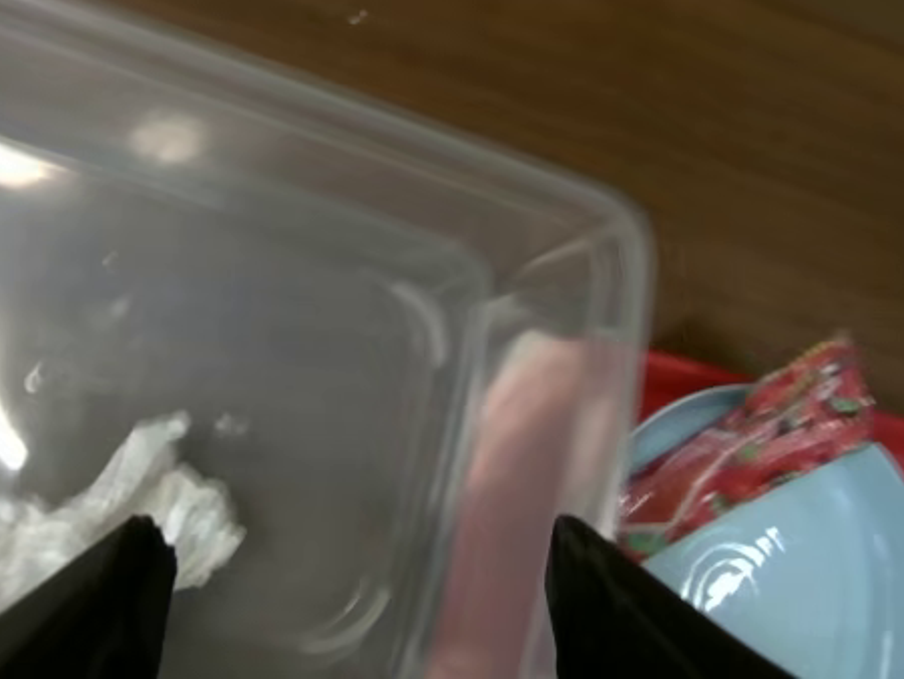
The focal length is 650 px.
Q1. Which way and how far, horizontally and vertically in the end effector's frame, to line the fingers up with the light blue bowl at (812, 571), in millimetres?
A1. right by 204; down by 157

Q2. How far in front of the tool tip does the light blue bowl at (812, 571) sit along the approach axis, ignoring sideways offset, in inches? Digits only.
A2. 5.5

